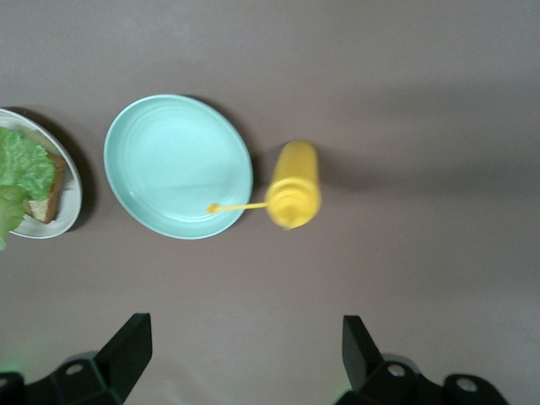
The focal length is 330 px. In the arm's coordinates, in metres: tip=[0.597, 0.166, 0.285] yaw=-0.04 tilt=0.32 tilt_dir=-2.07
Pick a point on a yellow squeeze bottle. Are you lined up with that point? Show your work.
Yellow squeeze bottle: at (291, 204)
Going straight down, the gripper lands at: (280, 212)
Error right in the picture ~ 0.010 m
Error up in the picture ~ 0.007 m
Picture right, in the arm's axes = (cos(yaw), sin(yaw)) = (cos(-0.04), sin(-0.04)) = (0.999, -0.040)
Picture up, in the arm's axes = (-sin(yaw), cos(yaw)) = (0.040, 0.999)
Move = error right * picture right + error up * picture up = 0.010 * (0.999, -0.040) + 0.007 * (0.040, 0.999) = (0.010, 0.007) m
Target = tip + move = (0.597, 0.166) + (0.010, 0.007) = (0.607, 0.173) m
Distance to move = sqrt(0.010**2 + 0.007**2) = 0.012 m
Lined up (within 0.02 m)? 0.012 < 0.02, so yes
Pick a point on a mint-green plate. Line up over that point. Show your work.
Mint-green plate: at (177, 159)
Going straight down, the gripper lands at: (280, 212)
Error right in the picture ~ -0.155 m
Error up in the picture ~ 0.003 m
Picture right, in the arm's axes = (cos(yaw), sin(yaw)) = (cos(-0.04), sin(-0.04)) = (0.999, -0.040)
Picture up, in the arm's axes = (-sin(yaw), cos(yaw)) = (0.040, 0.999)
Move = error right * picture right + error up * picture up = -0.155 * (0.999, -0.040) + 0.003 * (0.040, 0.999) = (-0.155, 0.009) m
Target = tip + move = (0.597, 0.166) + (-0.155, 0.009) = (0.442, 0.175) m
Distance to move = sqrt((-0.155)**2 + 0.009**2) = 0.155 m
Lined up before the move (within 0.02 m)? 0.155 >= 0.02, so no
